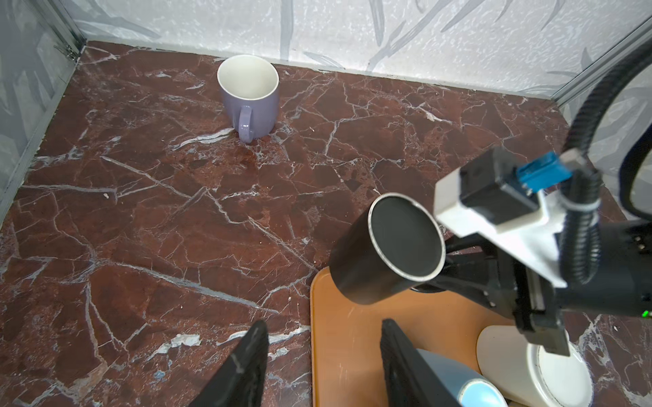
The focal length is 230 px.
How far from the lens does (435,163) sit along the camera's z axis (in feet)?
1.517

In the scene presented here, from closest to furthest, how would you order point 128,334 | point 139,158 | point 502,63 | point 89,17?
point 128,334 → point 139,158 → point 89,17 → point 502,63

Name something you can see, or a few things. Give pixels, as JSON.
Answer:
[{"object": "purple mug", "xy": [249, 98]}]

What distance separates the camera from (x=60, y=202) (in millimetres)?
300

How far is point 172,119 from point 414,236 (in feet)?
1.341

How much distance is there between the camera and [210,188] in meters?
0.348

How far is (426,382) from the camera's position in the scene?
0.202ft

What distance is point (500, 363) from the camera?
29.2 centimetres

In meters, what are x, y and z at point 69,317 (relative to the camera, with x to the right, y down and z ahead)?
(-0.287, 0.122, 0.257)

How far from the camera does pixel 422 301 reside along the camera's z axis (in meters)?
0.343

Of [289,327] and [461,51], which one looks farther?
[461,51]

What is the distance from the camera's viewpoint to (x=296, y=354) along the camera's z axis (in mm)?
286

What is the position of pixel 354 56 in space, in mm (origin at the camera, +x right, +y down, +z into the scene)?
(68, -316, 527)

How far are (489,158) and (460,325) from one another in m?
0.309

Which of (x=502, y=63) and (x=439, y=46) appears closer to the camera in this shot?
(x=439, y=46)

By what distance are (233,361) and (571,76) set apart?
3.244 feet

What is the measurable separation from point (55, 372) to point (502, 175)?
430mm

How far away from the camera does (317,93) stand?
471 millimetres
